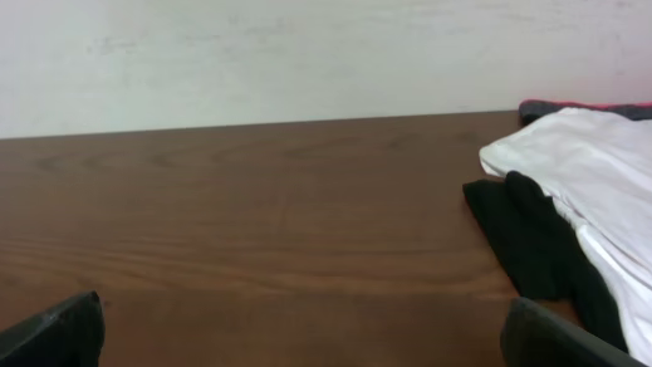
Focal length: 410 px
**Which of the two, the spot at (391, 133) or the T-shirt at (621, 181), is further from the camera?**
The spot at (391, 133).

